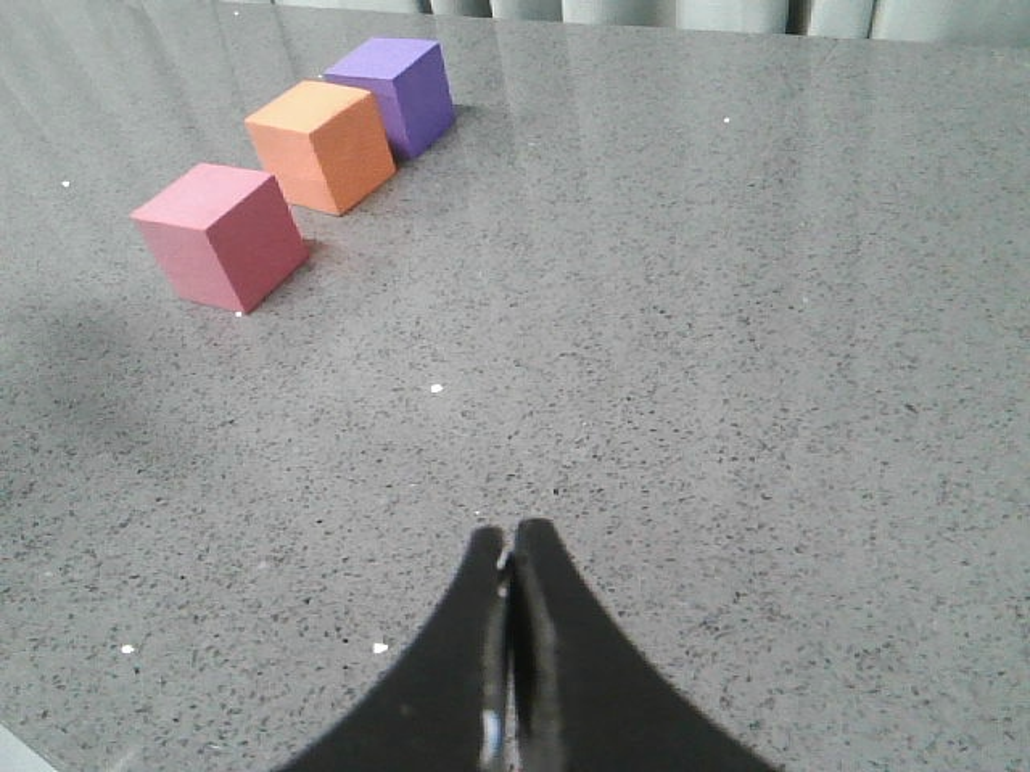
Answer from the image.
In the photo, the purple cube at 398,68 appears, relative to the pink cube at 219,232, more to the right.
In this shot, the vertical image direction of the pink cube at 219,232 with respect to the purple cube at 398,68 is down.
